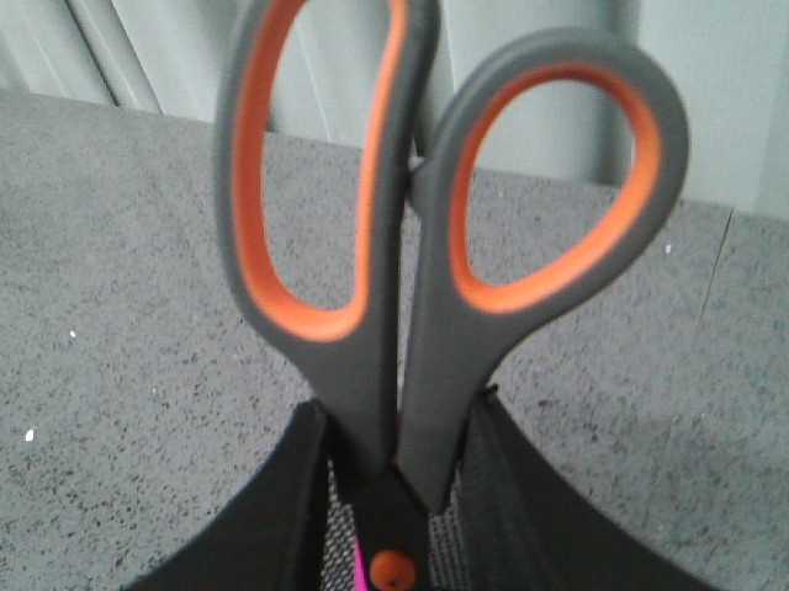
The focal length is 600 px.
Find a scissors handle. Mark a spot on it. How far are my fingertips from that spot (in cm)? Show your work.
Where the fingertips would meet: at (402, 446), depth ≈ 11.7 cm
Scissors handle: at (470, 320), depth ≈ 9.3 cm
Ahead = object depth - fingertip depth = 9.3 - 11.7 = -2.4 cm
Right of the fingertips ≈ 1.0 cm
Down from the fingertips ≈ -2.6 cm
Distance = √(ahead² + right² + down²) = √((-2.4)² + 1.0² + (-2.6)²) = 3.7 cm
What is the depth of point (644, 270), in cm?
32.1
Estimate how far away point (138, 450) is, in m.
0.281
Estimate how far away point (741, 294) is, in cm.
29.8
